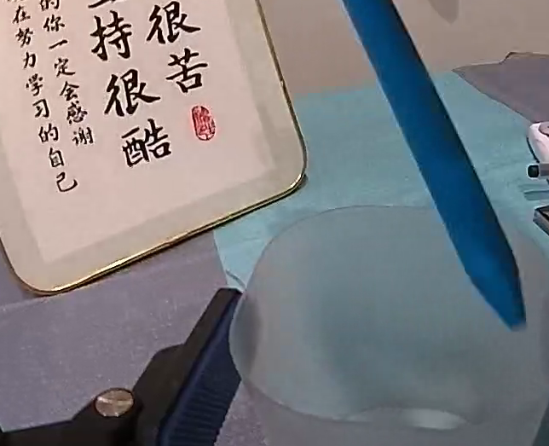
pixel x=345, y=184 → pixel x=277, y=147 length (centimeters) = 5
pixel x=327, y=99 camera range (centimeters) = 45
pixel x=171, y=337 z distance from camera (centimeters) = 24
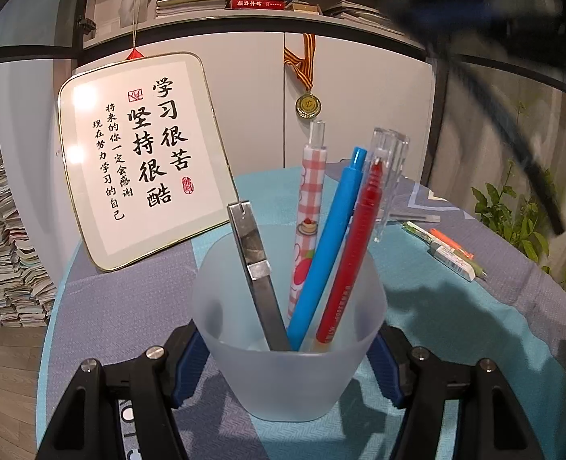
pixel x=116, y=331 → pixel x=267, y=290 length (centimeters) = 15
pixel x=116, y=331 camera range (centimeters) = 16
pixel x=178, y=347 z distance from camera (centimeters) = 8
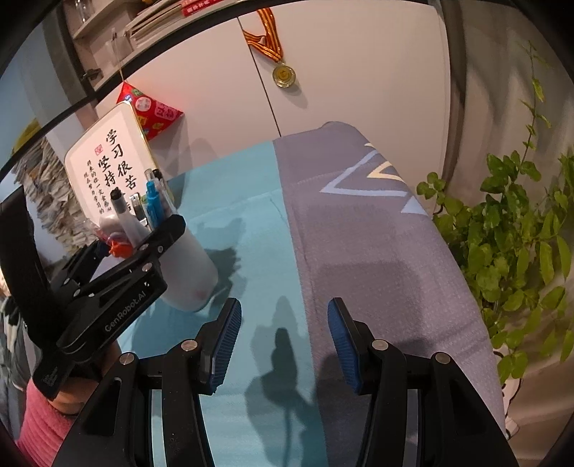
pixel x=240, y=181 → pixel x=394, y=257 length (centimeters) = 26
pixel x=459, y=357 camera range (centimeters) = 11
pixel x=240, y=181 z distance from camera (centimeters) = 34
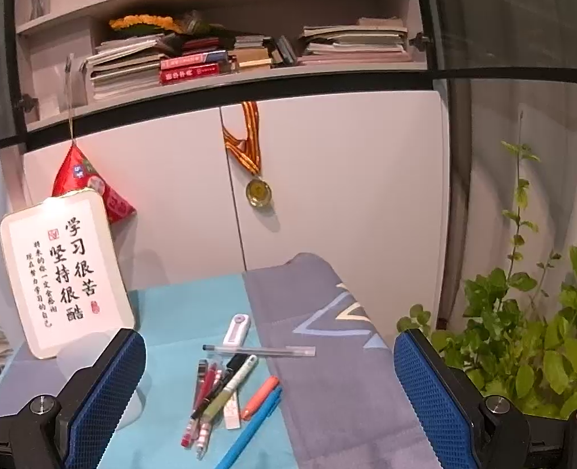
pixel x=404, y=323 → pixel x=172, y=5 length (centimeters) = 97
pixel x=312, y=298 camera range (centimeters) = 55
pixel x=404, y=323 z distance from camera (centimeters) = 70
